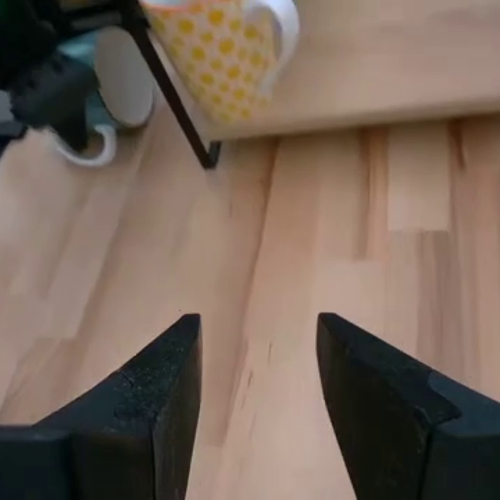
gripper to the white handle at x=285, y=27: go left or go right?
Looks like right.

Side of the teal mug at x=103, y=49 with respect to the end effector: left or right?
Hmm, left.

In the end effector's frame, what displacement reaches the yellow-patterned mug at x=217, y=34? In inches, please.
That's 0.5 inches left, 3.4 inches up and 8.9 inches forward.

